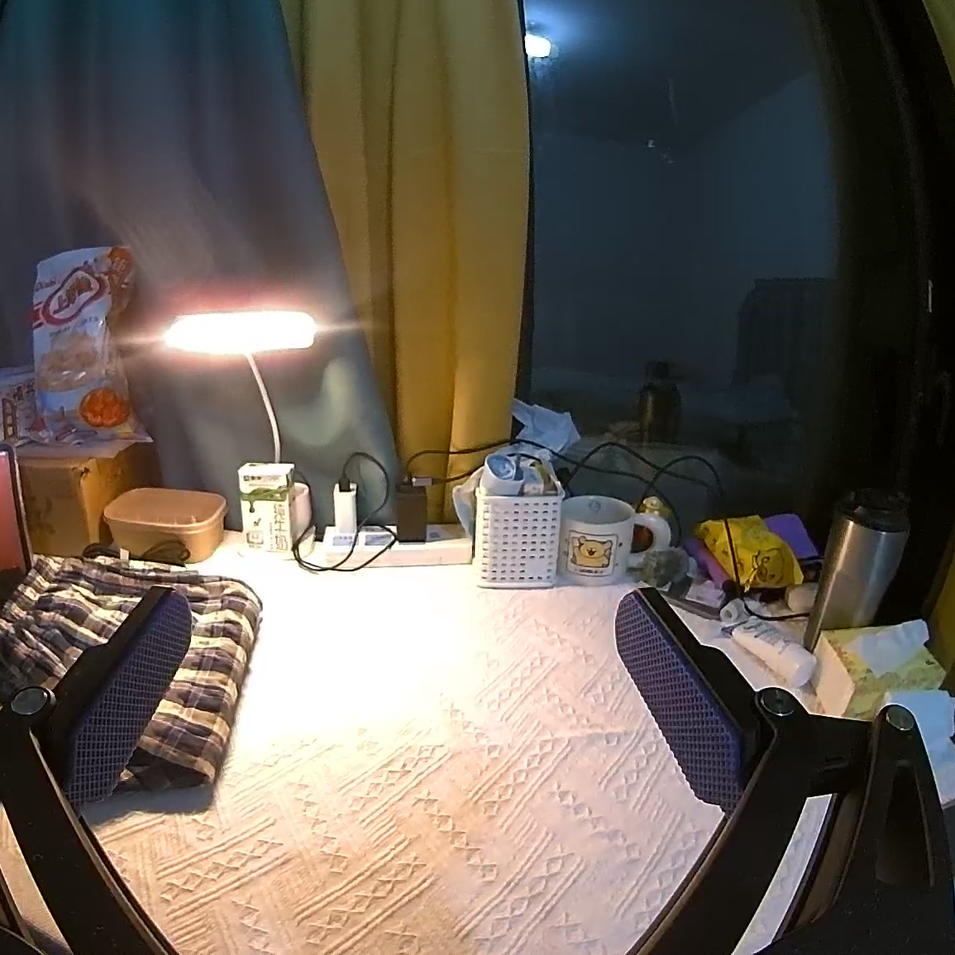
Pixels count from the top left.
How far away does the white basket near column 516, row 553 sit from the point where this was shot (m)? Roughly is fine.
about 0.55 m
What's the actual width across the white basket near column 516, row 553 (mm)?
about 93 mm
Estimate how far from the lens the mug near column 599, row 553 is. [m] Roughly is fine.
about 0.54 m
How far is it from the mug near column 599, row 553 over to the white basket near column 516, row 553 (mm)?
about 96 mm
